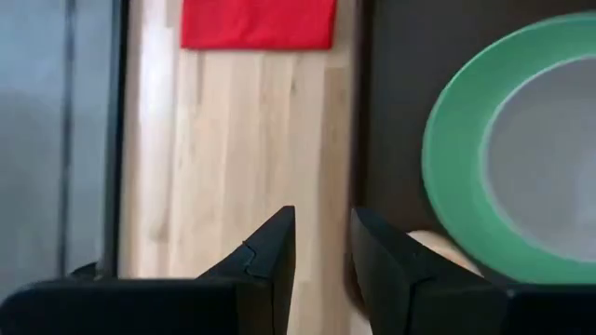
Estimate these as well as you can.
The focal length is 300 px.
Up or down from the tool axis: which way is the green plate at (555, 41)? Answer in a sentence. Go up.
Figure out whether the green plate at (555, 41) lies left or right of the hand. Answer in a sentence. That's right.
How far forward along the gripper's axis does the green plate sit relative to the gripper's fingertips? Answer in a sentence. The green plate is 219 mm ahead.
